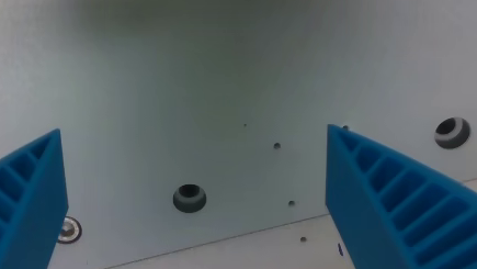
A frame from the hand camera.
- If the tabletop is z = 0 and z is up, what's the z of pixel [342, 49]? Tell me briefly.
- Its height is 0.000 m.
